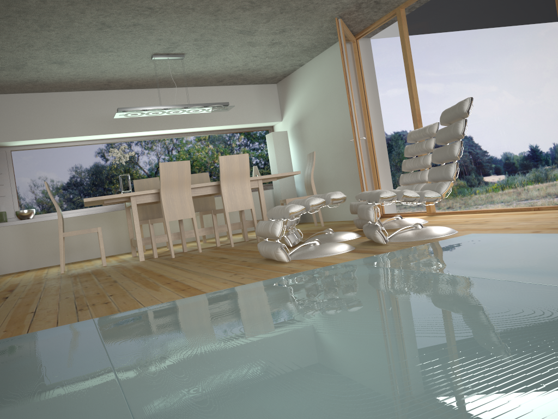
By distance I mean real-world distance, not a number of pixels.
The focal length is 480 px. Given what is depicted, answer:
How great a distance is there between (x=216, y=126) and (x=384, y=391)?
284 inches

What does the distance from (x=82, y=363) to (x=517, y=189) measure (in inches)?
163

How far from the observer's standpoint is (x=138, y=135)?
25.1ft

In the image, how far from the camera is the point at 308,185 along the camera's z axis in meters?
6.60

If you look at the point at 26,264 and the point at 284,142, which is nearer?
the point at 26,264

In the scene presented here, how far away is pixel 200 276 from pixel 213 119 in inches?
195

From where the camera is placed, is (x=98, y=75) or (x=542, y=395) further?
(x=98, y=75)

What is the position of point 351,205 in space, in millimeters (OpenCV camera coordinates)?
(750, 113, 4982)

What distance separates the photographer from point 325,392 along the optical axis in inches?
42.3

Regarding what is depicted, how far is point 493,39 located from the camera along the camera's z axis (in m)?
4.53

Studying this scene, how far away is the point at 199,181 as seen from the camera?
285 inches

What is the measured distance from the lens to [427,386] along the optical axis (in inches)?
40.4

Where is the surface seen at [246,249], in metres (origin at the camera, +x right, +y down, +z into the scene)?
(-0.33, 0.54, 4.82)

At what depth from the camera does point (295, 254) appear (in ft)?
11.5

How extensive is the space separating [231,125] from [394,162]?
13.1 metres

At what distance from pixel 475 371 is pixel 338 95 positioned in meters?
5.95

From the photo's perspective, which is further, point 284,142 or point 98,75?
point 284,142

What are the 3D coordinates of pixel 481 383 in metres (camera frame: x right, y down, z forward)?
(0.42, 0.39, 1.00)

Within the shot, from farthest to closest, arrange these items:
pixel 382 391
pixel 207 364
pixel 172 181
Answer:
pixel 172 181
pixel 207 364
pixel 382 391

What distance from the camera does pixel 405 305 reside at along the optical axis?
68.0 inches

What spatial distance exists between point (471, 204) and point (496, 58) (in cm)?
147

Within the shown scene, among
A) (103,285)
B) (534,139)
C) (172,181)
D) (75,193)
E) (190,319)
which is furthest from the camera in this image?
(75,193)

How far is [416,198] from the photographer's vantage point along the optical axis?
3475mm
